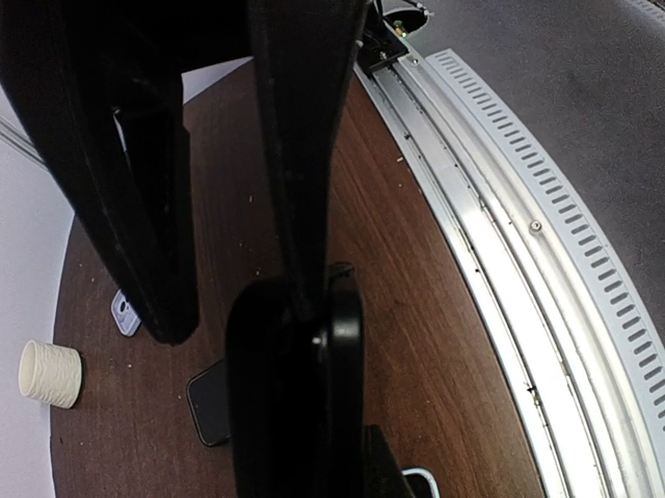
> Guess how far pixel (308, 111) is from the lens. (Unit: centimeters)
About 4.9 centimeters.
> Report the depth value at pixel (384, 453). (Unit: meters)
About 0.075 meters.
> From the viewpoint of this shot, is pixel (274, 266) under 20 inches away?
Yes.
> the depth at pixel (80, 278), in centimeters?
About 53.5 centimeters.
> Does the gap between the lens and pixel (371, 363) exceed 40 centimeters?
No.
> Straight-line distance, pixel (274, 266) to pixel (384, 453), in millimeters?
About 295 millimeters.
